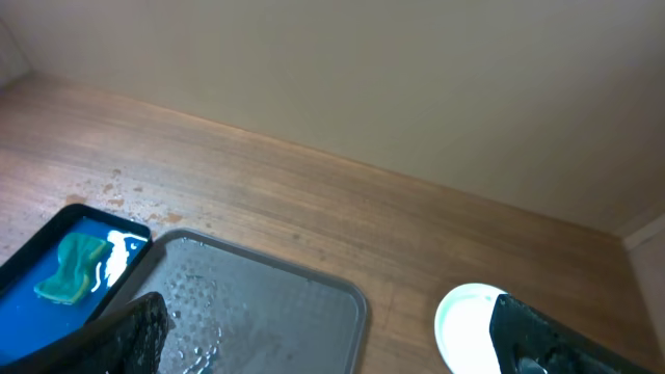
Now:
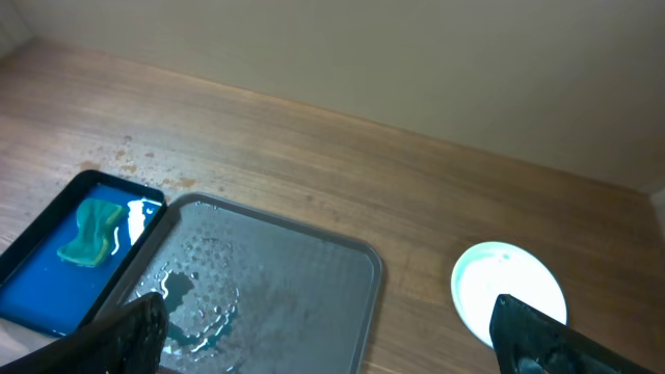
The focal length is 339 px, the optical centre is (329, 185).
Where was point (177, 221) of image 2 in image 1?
[161, 258]
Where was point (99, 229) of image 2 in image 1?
[80, 264]
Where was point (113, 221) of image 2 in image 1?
[96, 257]
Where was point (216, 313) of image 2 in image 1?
[197, 354]
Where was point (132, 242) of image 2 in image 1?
[114, 279]
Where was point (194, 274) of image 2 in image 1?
[176, 313]
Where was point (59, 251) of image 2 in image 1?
[36, 288]
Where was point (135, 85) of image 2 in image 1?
[128, 120]
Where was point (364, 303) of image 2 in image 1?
[348, 345]
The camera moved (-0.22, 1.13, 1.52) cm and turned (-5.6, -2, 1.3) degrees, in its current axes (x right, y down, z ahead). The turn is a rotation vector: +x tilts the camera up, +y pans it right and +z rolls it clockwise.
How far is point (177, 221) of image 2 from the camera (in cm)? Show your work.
In image 1: (161, 258)
Lens distortion: small
Without the rotation = (161, 258) rotated by (5.6, 2, -1.3) degrees = (179, 227)
Parallax in y = 227 - 221 = 6 px, too small to triangulate
Depth ≈ 61.9 cm
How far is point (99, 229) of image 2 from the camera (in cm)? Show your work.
In image 1: (80, 264)
Lens distortion: small
Without the rotation = (80, 264) rotated by (5.6, 2, -1.3) degrees = (103, 233)
Parallax in x = 103 - 99 = 4 px, too small to triangulate
Depth ≈ 56.8 cm
